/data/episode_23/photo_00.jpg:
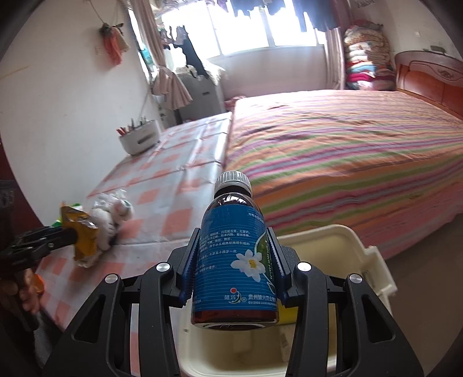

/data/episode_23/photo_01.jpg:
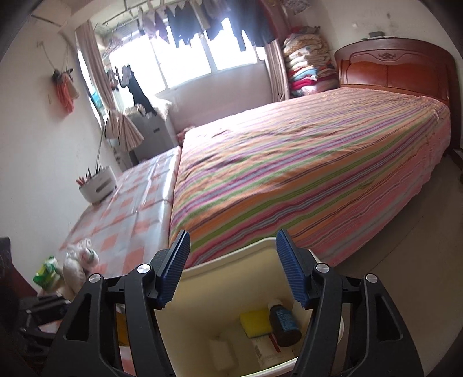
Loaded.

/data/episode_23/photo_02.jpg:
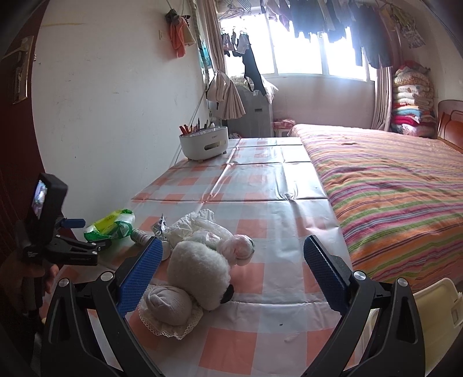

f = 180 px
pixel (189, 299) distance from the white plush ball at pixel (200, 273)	1.5 inches
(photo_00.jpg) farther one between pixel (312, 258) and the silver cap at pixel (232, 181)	Pixel (312, 258)
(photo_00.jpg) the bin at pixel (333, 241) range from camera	7.9 inches
